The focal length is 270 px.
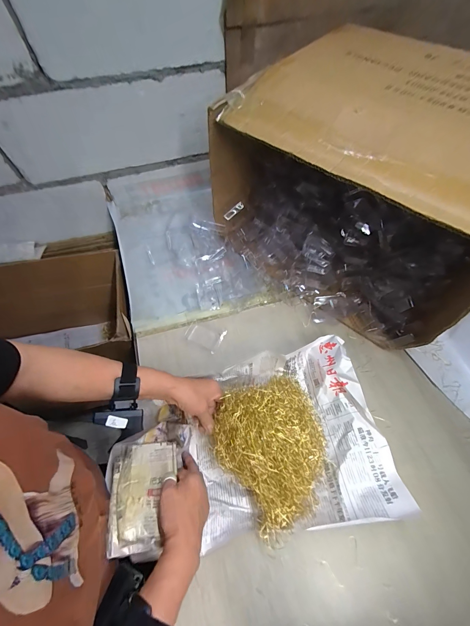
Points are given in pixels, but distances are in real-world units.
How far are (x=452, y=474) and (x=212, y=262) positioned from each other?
68.7 cm

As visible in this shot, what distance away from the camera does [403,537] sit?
47.3cm

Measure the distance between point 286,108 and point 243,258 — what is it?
1.132 ft

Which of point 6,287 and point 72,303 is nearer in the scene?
point 6,287

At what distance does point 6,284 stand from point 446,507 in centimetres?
122.2

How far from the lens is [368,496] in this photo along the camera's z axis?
0.464 m

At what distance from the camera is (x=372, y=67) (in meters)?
0.555

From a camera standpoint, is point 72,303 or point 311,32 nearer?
point 311,32

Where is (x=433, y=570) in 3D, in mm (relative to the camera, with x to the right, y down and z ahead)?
(326, 423, 450)

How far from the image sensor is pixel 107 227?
3.046ft

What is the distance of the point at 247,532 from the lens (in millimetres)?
457

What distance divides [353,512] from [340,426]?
136 mm

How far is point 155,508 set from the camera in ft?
1.381

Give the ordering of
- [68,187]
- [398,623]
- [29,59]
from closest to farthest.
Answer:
[398,623], [29,59], [68,187]

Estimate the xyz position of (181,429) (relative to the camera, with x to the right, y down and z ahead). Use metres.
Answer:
(-0.097, 0.210, 0.492)

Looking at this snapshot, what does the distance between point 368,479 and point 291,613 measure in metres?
0.230

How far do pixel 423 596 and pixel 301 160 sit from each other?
2.388 ft

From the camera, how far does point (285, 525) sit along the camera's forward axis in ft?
1.430

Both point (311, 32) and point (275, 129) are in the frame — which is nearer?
point (275, 129)

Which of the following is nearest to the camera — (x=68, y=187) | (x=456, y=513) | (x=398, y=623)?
(x=398, y=623)

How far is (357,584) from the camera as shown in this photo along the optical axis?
1.434 feet

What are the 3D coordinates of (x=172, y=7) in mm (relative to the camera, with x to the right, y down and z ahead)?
(-149, -731, 655)

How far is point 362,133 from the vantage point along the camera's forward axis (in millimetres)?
461
